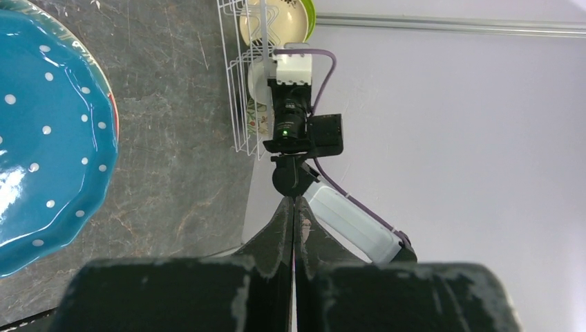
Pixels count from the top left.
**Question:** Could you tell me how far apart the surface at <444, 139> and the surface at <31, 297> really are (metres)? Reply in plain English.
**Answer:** Straight-line distance, the surface at <444, 139> to the surface at <31, 297>: 0.886 m.

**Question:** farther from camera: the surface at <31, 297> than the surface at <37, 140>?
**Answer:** yes

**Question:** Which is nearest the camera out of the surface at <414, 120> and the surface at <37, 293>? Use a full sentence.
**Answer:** Between the surface at <414, 120> and the surface at <37, 293>, the one more in the foreground is the surface at <37, 293>.

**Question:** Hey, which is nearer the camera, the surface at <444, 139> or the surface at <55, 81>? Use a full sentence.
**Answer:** Between the surface at <444, 139> and the surface at <55, 81>, the one more in the foreground is the surface at <55, 81>.

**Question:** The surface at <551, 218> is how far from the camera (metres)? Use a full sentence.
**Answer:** The estimated depth of the surface at <551, 218> from the camera is 0.752 m.

